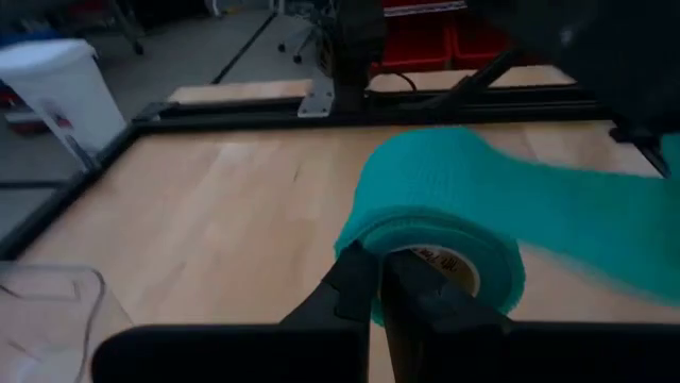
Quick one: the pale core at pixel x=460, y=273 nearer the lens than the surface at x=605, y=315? Yes
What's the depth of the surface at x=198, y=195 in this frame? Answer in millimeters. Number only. 447
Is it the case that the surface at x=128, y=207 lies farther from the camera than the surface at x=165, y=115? No
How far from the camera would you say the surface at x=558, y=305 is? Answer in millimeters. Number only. 281
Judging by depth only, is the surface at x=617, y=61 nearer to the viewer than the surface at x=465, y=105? Yes
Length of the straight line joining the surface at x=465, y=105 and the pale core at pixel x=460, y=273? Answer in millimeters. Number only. 457
